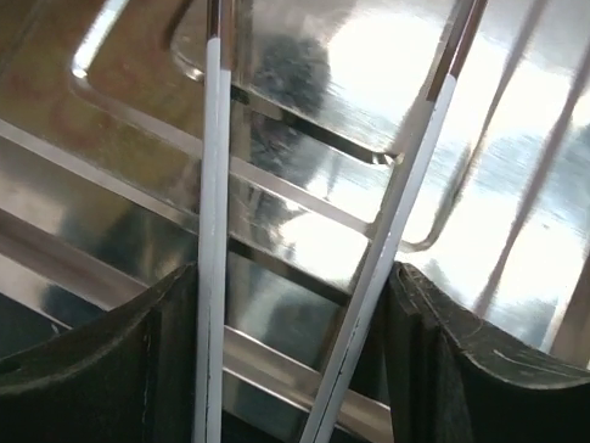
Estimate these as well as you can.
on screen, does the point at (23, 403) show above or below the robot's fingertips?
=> The point at (23, 403) appears below the robot's fingertips in the frame.
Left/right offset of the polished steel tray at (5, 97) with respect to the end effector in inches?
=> Just about 3.7 inches to the left.
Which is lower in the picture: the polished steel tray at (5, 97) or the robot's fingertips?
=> The robot's fingertips are lower in the picture.
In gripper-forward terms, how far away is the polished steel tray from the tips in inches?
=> I'd say 2.2 inches.
